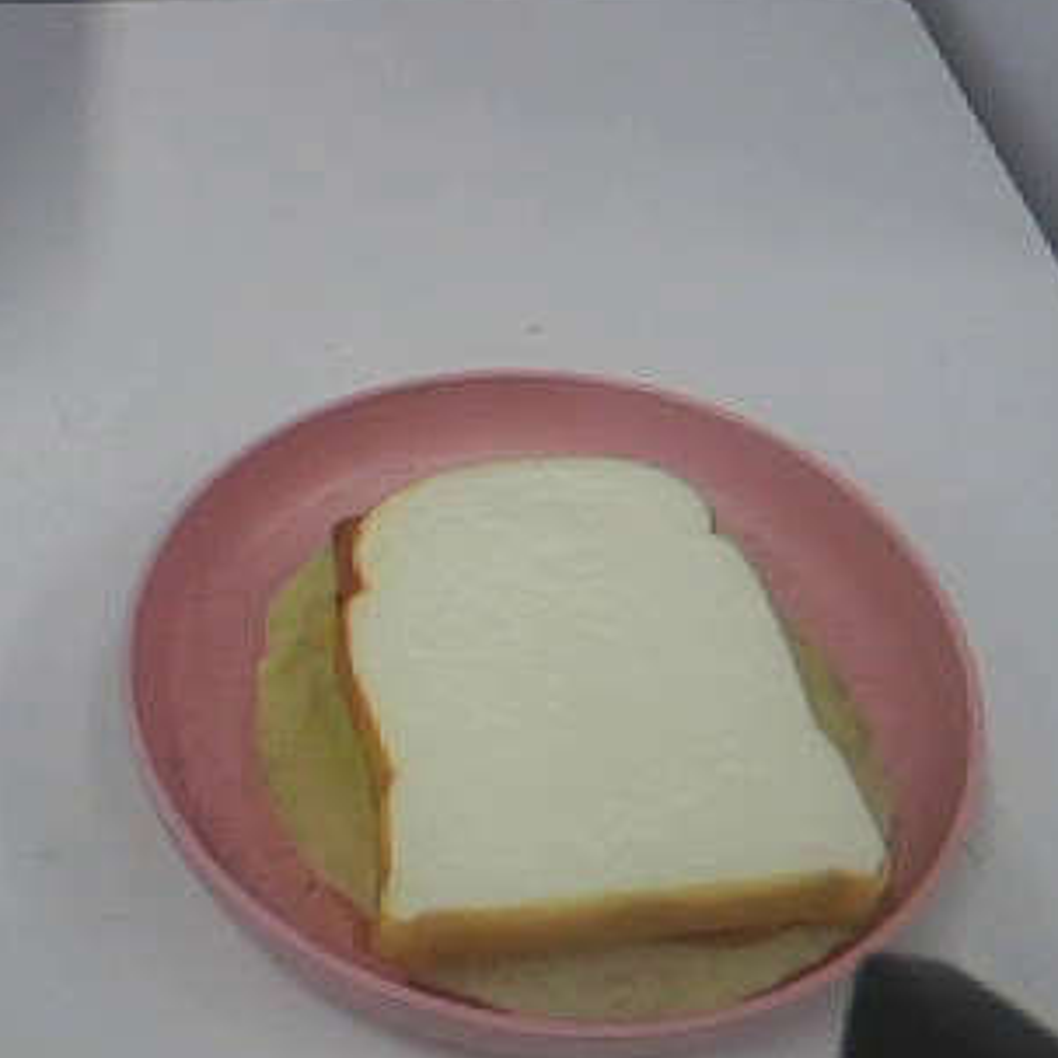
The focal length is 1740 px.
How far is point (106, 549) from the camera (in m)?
0.487
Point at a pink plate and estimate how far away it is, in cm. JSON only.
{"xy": [839, 570], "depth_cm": 46.0}
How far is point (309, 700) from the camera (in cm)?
42.5
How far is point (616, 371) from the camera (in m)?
0.539
